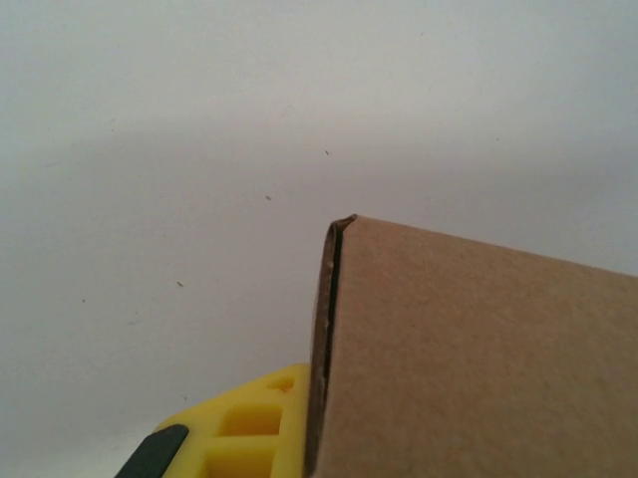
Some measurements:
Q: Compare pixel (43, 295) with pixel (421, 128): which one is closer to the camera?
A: Pixel (43, 295) is closer to the camera.
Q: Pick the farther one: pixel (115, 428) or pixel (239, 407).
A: The farther one is pixel (115, 428).
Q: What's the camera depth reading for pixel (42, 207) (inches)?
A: It's 5.7 in away.
